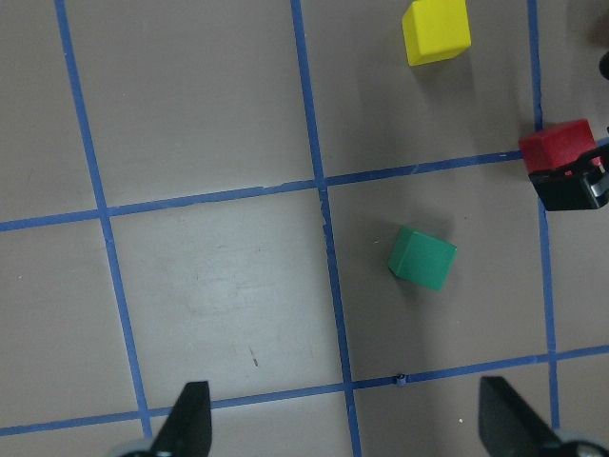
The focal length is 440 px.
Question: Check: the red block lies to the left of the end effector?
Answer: No

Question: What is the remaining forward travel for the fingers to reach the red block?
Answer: ~286 mm

